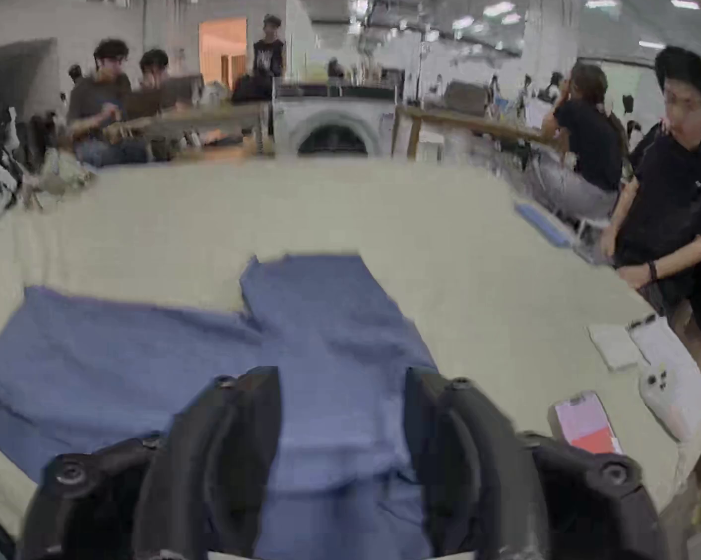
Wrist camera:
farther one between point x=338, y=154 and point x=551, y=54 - Point x=551, y=54
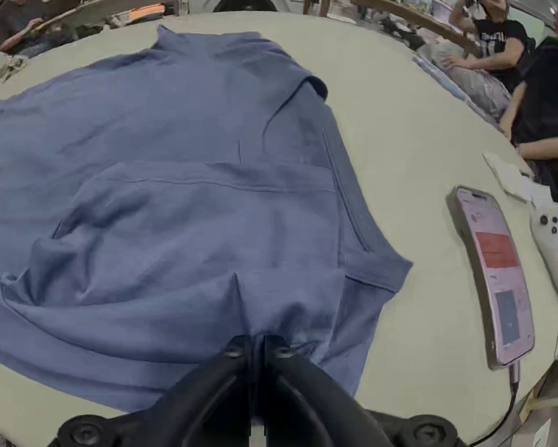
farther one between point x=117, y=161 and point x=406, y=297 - Point x=117, y=161
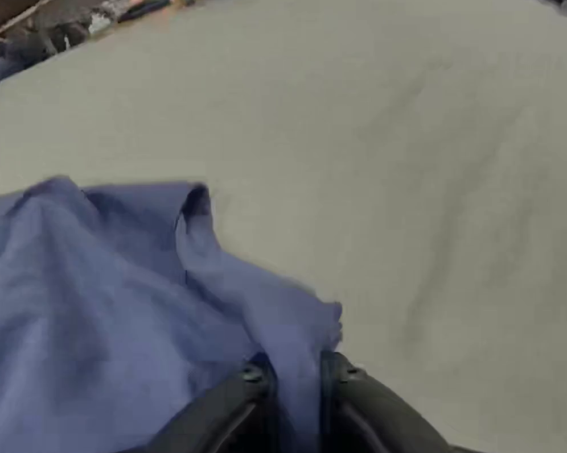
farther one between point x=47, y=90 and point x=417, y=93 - Point x=47, y=90
